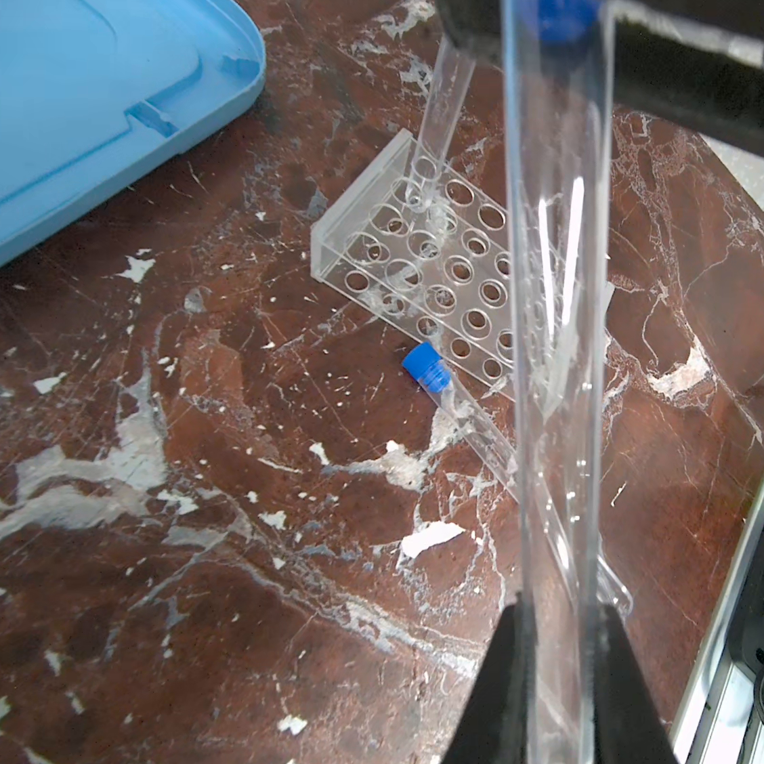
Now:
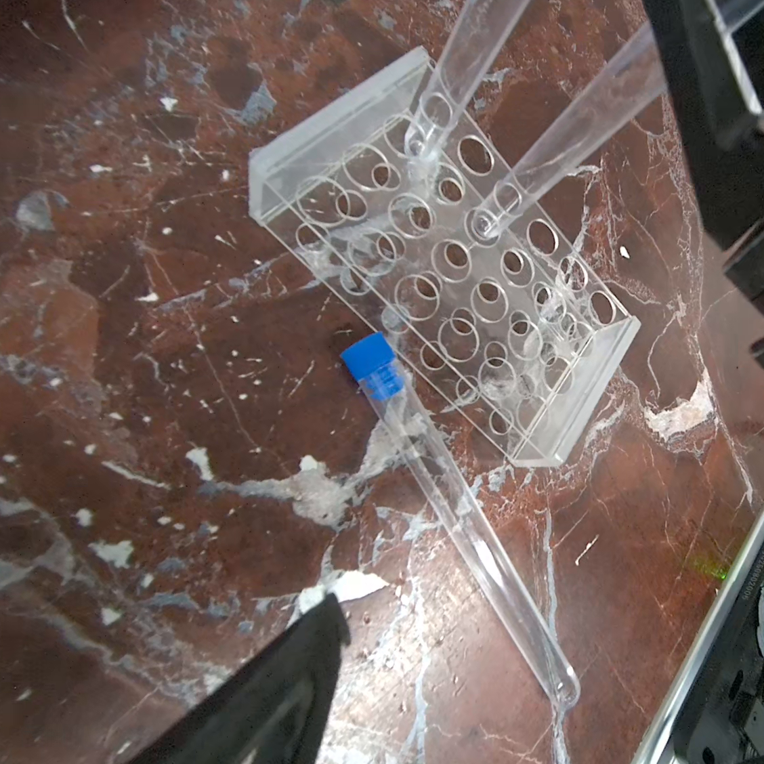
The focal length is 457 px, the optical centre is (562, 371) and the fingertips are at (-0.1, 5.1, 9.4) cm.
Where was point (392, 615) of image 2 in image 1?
[472, 553]
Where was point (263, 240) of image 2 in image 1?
[335, 295]
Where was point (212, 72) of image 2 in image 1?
[284, 189]
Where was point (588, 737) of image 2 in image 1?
[650, 647]
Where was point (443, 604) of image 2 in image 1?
[509, 542]
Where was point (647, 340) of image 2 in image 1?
[638, 320]
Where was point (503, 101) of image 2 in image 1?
[486, 162]
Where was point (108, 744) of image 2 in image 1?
[292, 651]
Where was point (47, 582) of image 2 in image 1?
[237, 541]
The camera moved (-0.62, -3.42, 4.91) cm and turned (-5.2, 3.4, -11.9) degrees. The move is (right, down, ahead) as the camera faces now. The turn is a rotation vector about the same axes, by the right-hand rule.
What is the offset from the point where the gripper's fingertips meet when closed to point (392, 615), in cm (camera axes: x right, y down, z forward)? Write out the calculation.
In image 1: (472, 553)
Lens distortion: small
With the camera's turn undone = (472, 553) rotated by (5.2, -3.4, 11.9) degrees = (416, 485)
Shift in y = 485 - 615 = -130 px
Pixels from centre = 485 - 371 = 114 px
Depth = (focal length * move down - pixels from centre * move ahead) / shift = (457 * (-3.42) - 114 * 4.91) / (-130) = (-1562.94 - 559.74) / (-130) = -2122.68 / (-130) = 16.3 cm
Right of the camera ~ -6.1 cm
Down from the camera ~ 8.2 cm
From the fingertips = (right, down, depth) - fingertips = (-6.1, 8.2, 16.3) - (-0.1, 5.1, 9.4) = (-6.0, 3.1, 6.9) cm
Would closing now pinch that exact spot? no
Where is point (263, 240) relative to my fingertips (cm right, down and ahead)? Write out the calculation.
In image 1: (335, 295)
Lens distortion: small
With the camera's turn undone = (335, 295) rotated by (5.2, -3.4, 11.9) degrees = (321, 198)
Shift in x = 321 - 263 = 58 px
Pixels from centre = 321 - 562 = -241 px
Depth = (focal length * move right - pixels from centre * move ahead) / shift = (457 * (-0.62) - (-241) * 4.91) / 58 = (-283.34 - (-1183.31)) / 58 = 899.97 / 58 = 15.5 cm
Right of the camera ~ -10.2 cm
Down from the camera ~ -4.2 cm
From the fingertips = (right, down, depth) - fingertips = (-10.2, -4.2, 15.5) - (-0.1, 5.1, 9.4) = (-10.1, -9.3, 6.1) cm
Would closing now pinch that exact spot? no
